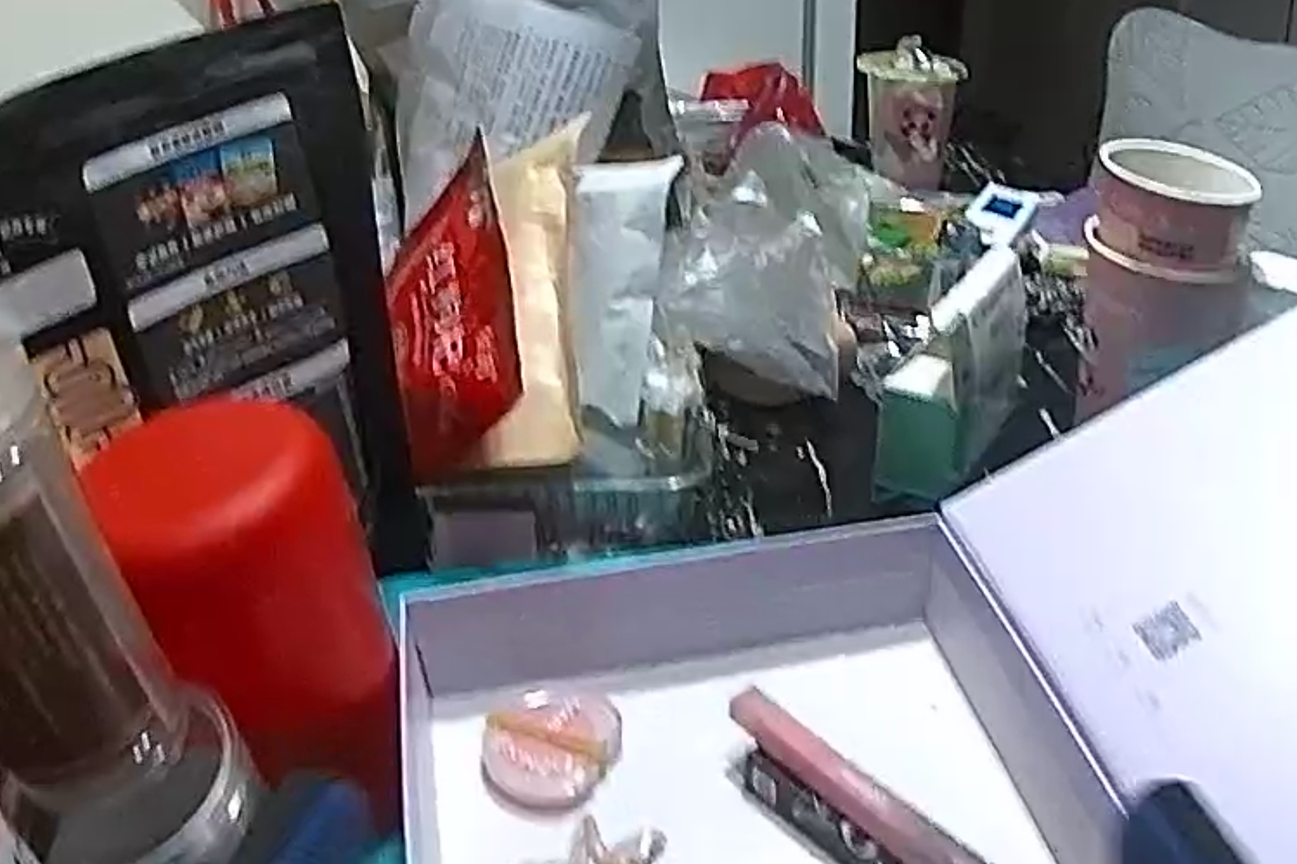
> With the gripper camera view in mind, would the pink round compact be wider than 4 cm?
Yes.
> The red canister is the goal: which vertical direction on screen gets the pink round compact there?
up
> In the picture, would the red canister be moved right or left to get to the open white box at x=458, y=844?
right
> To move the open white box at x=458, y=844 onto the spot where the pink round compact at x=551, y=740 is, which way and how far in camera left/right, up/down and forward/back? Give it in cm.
right 3.1, then up 3.4, then forward 3.0
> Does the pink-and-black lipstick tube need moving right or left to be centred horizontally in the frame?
left
